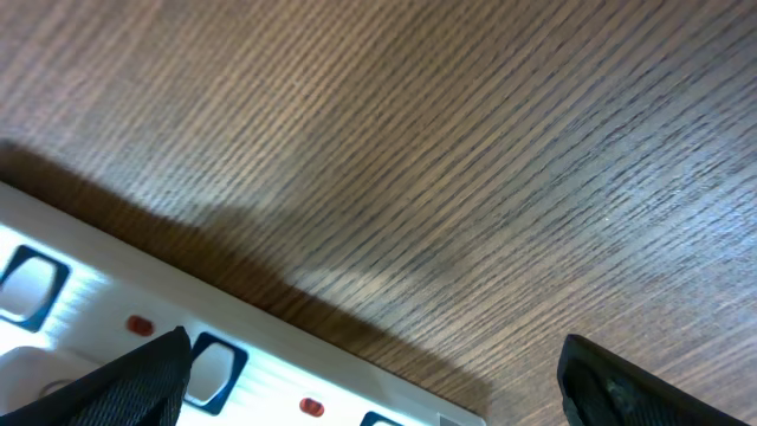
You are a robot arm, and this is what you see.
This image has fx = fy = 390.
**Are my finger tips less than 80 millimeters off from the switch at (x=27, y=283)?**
No.

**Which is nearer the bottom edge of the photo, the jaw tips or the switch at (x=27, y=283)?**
The jaw tips.

